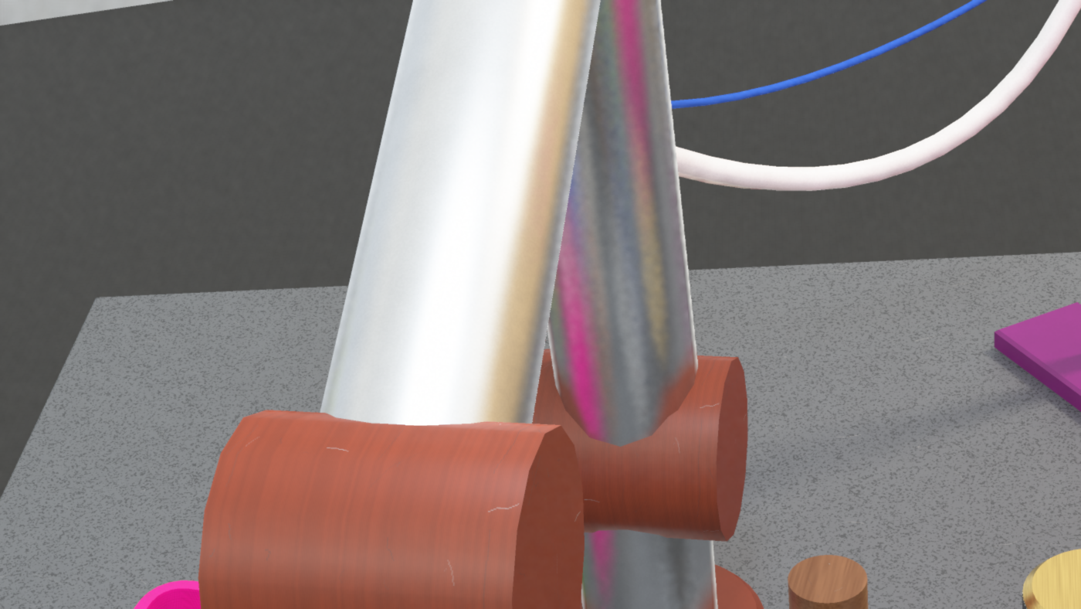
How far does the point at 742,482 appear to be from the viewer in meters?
1.146

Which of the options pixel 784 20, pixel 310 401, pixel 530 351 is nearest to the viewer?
pixel 530 351

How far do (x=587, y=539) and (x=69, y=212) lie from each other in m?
2.081

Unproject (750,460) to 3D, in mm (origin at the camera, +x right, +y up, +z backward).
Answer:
(123, -92, -1355)

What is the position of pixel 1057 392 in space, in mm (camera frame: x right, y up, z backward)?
(310, -53, -1380)

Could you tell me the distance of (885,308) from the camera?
1.489 metres

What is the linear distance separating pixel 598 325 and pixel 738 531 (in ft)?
0.959

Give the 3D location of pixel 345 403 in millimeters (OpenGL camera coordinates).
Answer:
(-61, -31, -717)

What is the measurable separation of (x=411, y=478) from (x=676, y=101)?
532mm

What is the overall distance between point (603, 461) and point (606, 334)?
0.240 feet

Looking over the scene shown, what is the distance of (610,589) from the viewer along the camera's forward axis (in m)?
1.135

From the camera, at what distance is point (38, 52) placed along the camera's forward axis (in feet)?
11.749

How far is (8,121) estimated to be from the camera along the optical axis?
336.5 centimetres

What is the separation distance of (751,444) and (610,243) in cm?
38.3

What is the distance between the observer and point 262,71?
11.266ft

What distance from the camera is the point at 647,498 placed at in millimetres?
1085

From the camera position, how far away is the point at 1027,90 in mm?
3133

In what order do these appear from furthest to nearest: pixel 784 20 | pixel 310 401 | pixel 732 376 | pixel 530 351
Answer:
pixel 784 20 > pixel 310 401 > pixel 732 376 > pixel 530 351

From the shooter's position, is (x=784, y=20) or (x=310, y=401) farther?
(x=784, y=20)

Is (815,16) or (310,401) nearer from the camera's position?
(310,401)

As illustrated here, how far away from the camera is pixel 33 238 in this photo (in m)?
3.035

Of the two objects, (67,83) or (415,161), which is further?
(67,83)

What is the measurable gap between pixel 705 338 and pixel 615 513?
395mm
